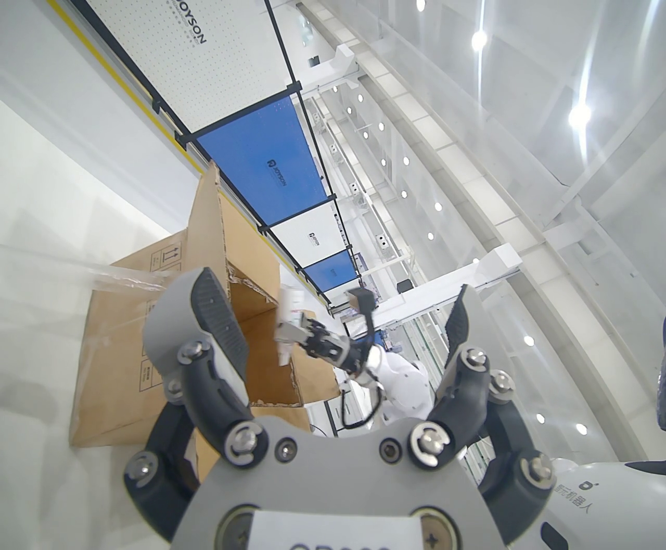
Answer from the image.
Prompt: Point [530, 51] farther than point [250, 89] by? Measure in centimeters. Round it. Say it as you would aloud.
Response: One hundred thirty-five centimetres.

Prompt: Quick one: depth of point [504, 187]? Measure in centimeters. Round it. Say it as you would aloud.
Response: Four hundred eighty-five centimetres.

Prompt: I'm checking: point [433, 114] further than 300 centimetres from the camera? True or false?
Response: True.

Prompt: what depth is point [150, 163] at
Measure in centimeters. Round it. Say it as you would aloud.
Response: One hundred sixty-two centimetres.

Prompt: How far off is point [433, 114] from point [162, 521]? Measure in centimeters. Round it. Say it as you would aloud.
Response: Seven hundred centimetres.

